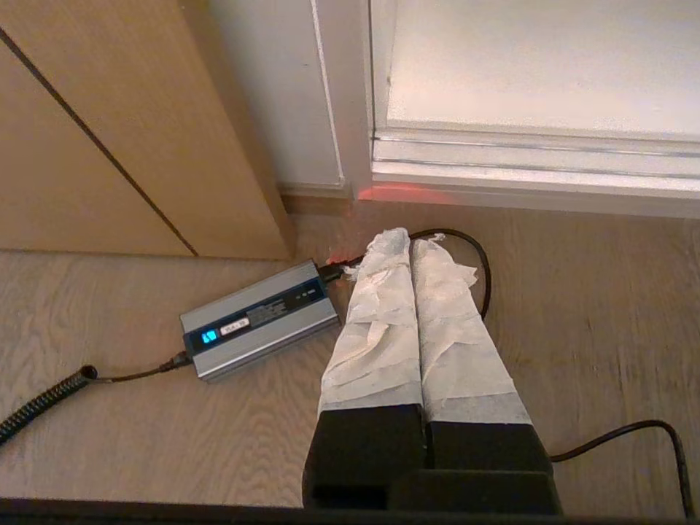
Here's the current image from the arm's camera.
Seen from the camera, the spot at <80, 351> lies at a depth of 79.7 cm.
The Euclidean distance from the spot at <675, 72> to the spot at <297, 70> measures 69.3 cm.
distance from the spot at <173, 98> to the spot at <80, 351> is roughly 53.2 cm
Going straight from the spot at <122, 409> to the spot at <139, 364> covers 7.3 cm.
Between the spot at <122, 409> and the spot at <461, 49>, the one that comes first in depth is the spot at <122, 409>.
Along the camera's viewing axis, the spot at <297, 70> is 58.8 cm out.
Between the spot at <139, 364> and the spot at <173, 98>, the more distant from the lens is the spot at <139, 364>.
